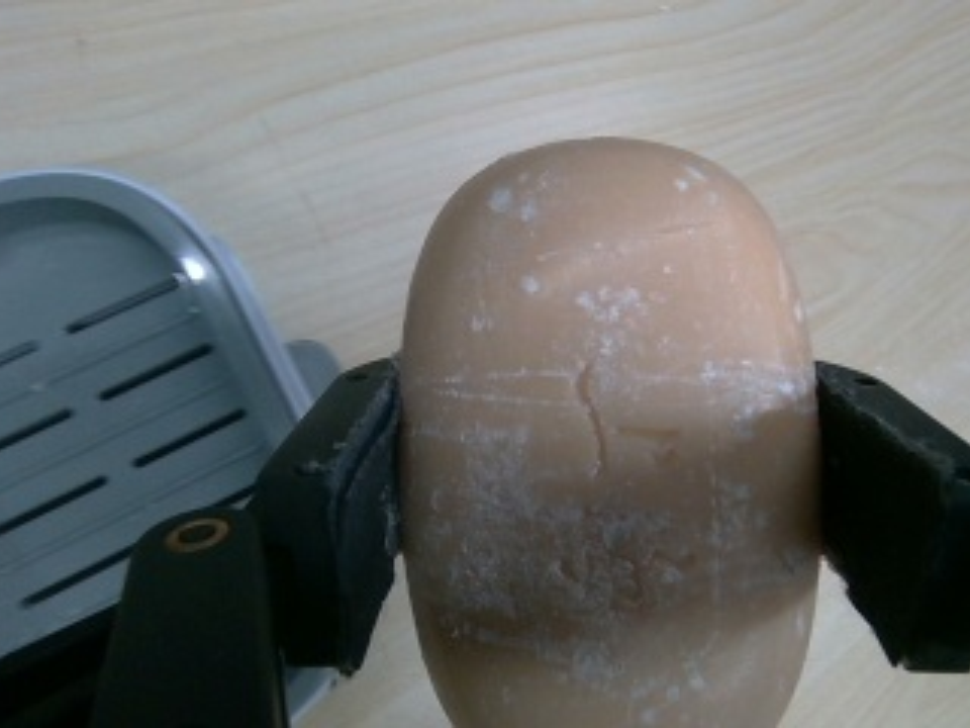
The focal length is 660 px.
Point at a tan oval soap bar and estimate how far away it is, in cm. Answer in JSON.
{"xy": [610, 414], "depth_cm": 7.8}
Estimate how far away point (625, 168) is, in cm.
8.8
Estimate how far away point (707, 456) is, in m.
0.08
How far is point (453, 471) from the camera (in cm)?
8.1
